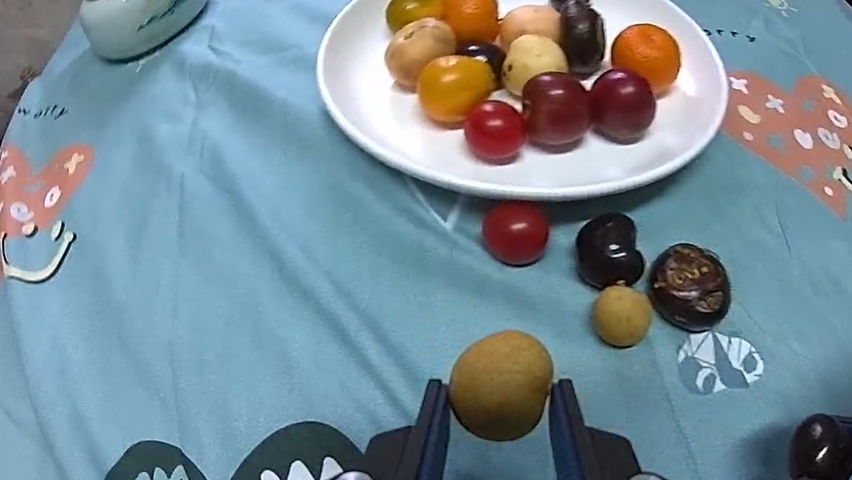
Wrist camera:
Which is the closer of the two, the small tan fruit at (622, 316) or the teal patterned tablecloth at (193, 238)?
the small tan fruit
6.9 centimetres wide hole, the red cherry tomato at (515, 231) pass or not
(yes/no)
yes
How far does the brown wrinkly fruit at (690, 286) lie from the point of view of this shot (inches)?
about 8.5 inches
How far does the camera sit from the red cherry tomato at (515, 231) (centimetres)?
about 22.4 centimetres
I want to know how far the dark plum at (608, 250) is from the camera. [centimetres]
about 22.0 centimetres
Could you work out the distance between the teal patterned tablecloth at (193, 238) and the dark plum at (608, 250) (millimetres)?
about 220 millimetres
